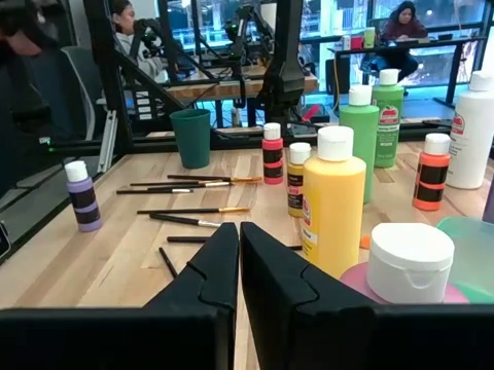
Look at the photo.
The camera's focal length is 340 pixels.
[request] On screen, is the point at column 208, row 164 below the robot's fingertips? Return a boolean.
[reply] false
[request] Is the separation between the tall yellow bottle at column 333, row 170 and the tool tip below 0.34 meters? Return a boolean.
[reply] true
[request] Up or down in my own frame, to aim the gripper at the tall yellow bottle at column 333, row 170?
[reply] down
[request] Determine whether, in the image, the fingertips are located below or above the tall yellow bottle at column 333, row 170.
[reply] below
